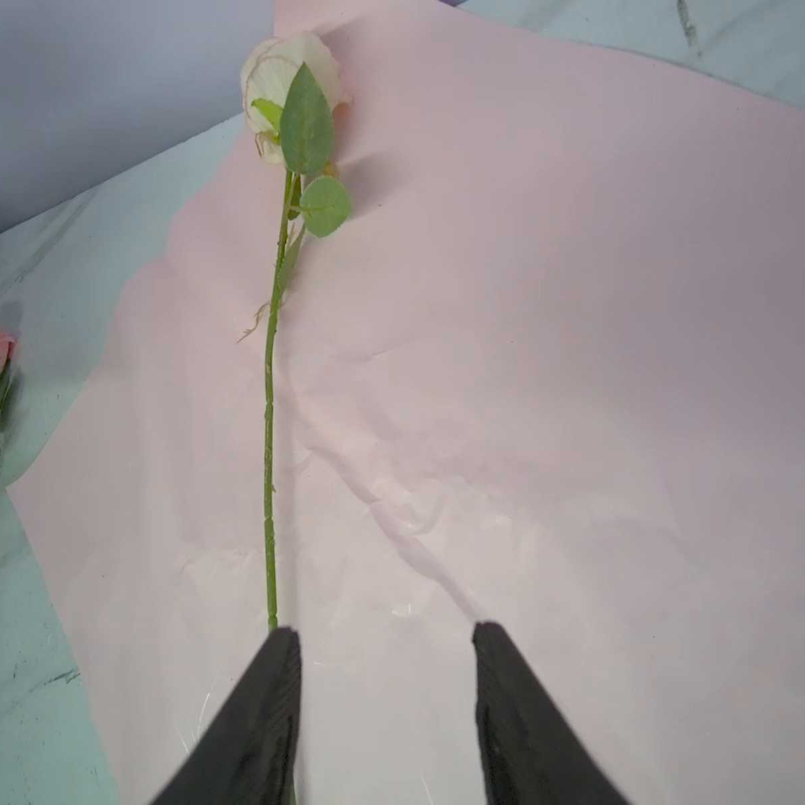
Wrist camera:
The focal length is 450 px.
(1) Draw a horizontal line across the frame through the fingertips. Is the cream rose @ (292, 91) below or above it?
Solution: Above
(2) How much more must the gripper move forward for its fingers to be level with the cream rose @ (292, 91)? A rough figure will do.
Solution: About 27 centimetres
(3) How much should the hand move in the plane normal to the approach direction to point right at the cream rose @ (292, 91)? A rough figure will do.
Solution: 5 centimetres to the left, 12 centimetres up
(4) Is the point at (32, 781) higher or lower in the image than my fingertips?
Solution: Lower
